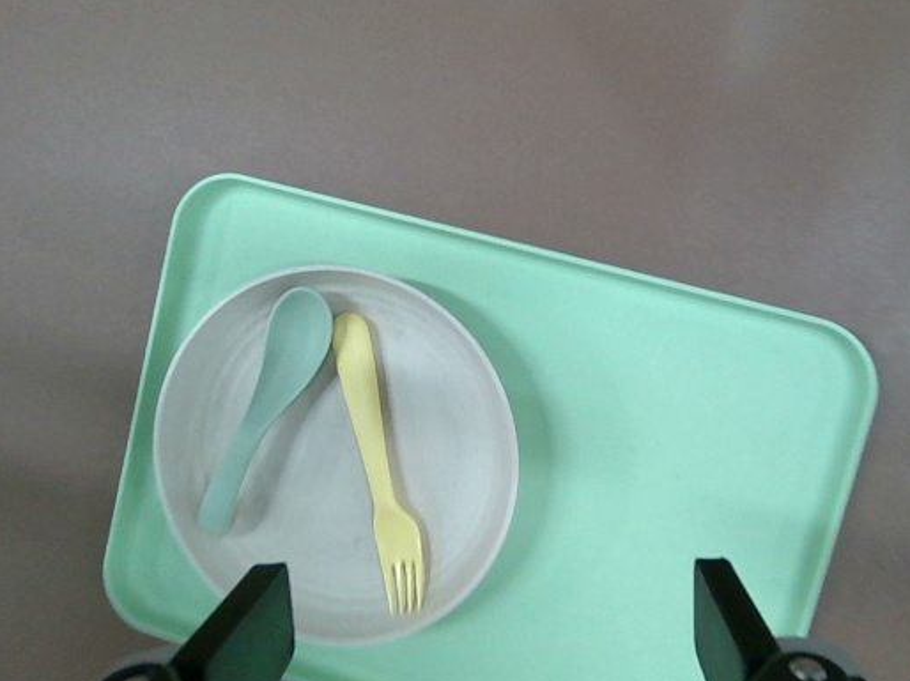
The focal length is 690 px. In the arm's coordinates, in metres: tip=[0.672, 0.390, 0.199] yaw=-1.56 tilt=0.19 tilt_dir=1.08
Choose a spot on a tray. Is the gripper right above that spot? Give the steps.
Tray: at (694, 420)
Going straight down, the gripper lands at: (576, 427)
Offset right in the image: about 0.061 m
Offset up in the image: about 0.005 m
Image right, in the arm's axes = (cos(yaw), sin(yaw)) = (cos(-1.56), sin(-1.56)) = (0.011, -1.000)
Image up, in the arm's axes = (-sin(yaw), cos(yaw)) = (1.000, 0.011)
Move = offset right * image right + offset up * image up = 0.061 * (0.011, -1.000) + 0.005 * (1.000, 0.011) = (0.006, -0.061) m
New position = tip + move = (0.672, 0.390) + (0.006, -0.061) = (0.678, 0.329) m
Distance to move = sqrt(0.006^2 + (-0.061)^2) = 0.061 m
Lined up (within 0.02 m)? 0.061 >= 0.02, so no
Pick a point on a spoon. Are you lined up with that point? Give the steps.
Spoon: at (296, 347)
Going straight down, the gripper lands at: (576, 427)
Offset right in the image: about -0.148 m
Offset up in the image: about 0.044 m
Image right, in the arm's axes = (cos(yaw), sin(yaw)) = (cos(-1.56), sin(-1.56)) = (0.011, -1.000)
Image up, in the arm's axes = (-sin(yaw), cos(yaw)) = (1.000, 0.011)
Move = offset right * image right + offset up * image up = -0.148 * (0.011, -1.000) + 0.044 * (1.000, 0.011) = (0.042, 0.148) m
New position = tip + move = (0.672, 0.390) + (0.042, 0.148) = (0.714, 0.538) m
Distance to move = sqrt(0.042^2 + 0.148^2) = 0.154 m
Lined up (within 0.02 m)? 0.154 >= 0.02, so no
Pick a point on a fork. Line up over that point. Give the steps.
Fork: at (395, 526)
Going straight down, the gripper lands at: (576, 427)
Offset right in the image: about -0.098 m
Offset up in the image: about -0.054 m
Image right, in the arm's axes = (cos(yaw), sin(yaw)) = (cos(-1.56), sin(-1.56)) = (0.011, -1.000)
Image up, in the arm's axes = (-sin(yaw), cos(yaw)) = (1.000, 0.011)
Move = offset right * image right + offset up * image up = -0.098 * (0.011, -1.000) + (-0.054) * (1.000, 0.011) = (-0.055, 0.097) m
New position = tip + move = (0.672, 0.390) + (-0.055, 0.097) = (0.617, 0.487) m
Distance to move = sqrt((-0.055)^2 + 0.097^2) = 0.112 m
Already lined up (within 0.02 m)? 0.112 >= 0.02, so no
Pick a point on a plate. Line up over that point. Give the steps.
Plate: at (305, 515)
Going straight down, the gripper lands at: (576, 427)
Offset right in the image: about -0.152 m
Offset up in the image: about -0.051 m
Image right, in the arm's axes = (cos(yaw), sin(yaw)) = (cos(-1.56), sin(-1.56)) = (0.011, -1.000)
Image up, in the arm's axes = (-sin(yaw), cos(yaw)) = (1.000, 0.011)
Move = offset right * image right + offset up * image up = -0.152 * (0.011, -1.000) + (-0.051) * (1.000, 0.011) = (-0.053, 0.151) m
New position = tip + move = (0.672, 0.390) + (-0.053, 0.151) = (0.619, 0.541) m
Distance to move = sqrt((-0.053)^2 + 0.151^2) = 0.160 m
Already lined up (within 0.02 m)? 0.160 >= 0.02, so no
